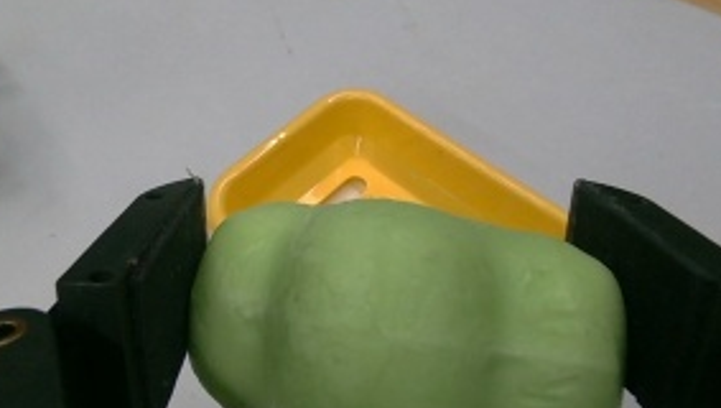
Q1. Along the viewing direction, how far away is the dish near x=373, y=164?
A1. 25 cm

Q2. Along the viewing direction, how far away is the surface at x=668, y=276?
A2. 7 cm

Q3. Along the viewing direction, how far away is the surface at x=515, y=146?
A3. 27 cm

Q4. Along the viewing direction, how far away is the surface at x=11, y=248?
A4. 24 cm

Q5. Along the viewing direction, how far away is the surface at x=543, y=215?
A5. 20 cm

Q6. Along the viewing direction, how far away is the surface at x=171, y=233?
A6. 8 cm

